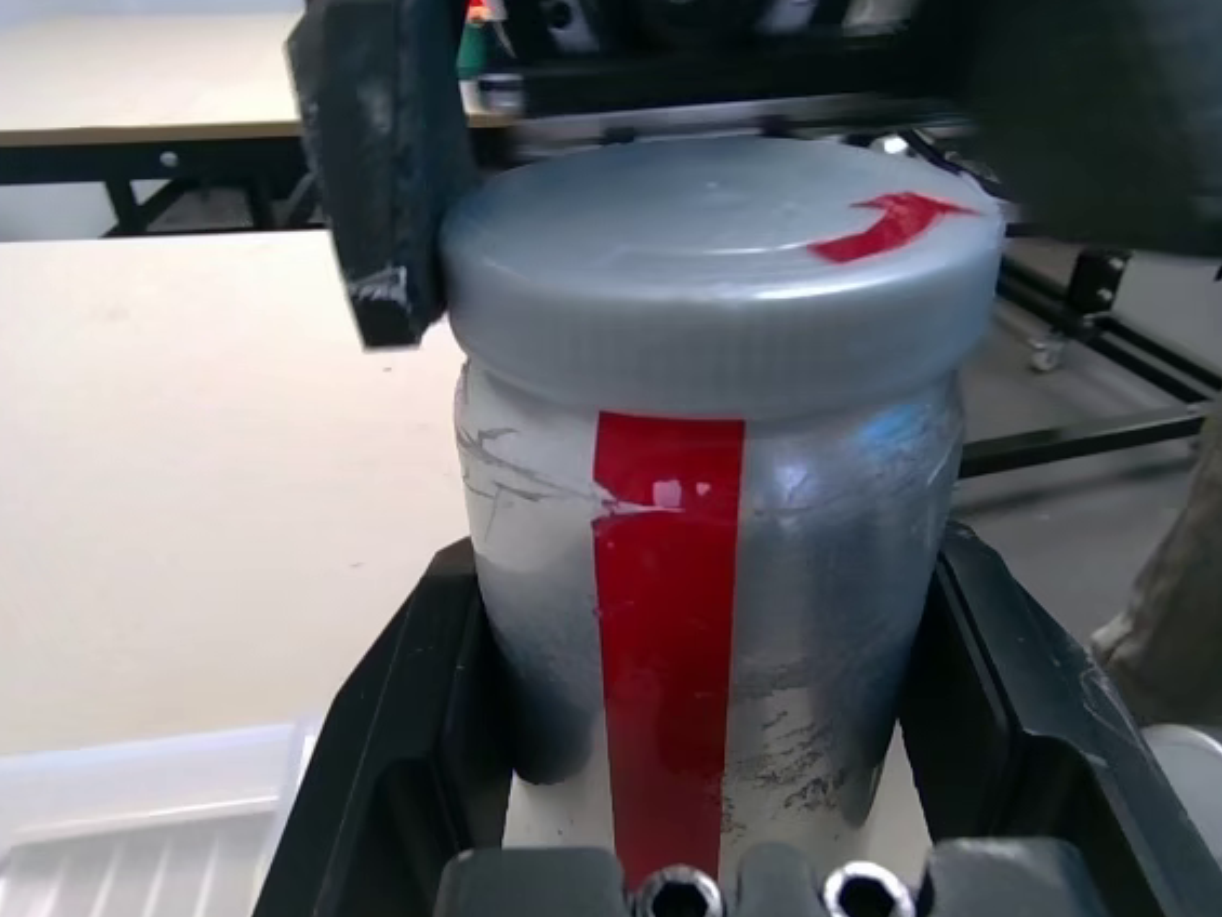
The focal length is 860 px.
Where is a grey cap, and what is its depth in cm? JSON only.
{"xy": [732, 275], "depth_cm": 7.0}
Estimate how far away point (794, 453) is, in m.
0.076
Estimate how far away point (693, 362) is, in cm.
7.0
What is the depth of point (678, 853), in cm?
10.3
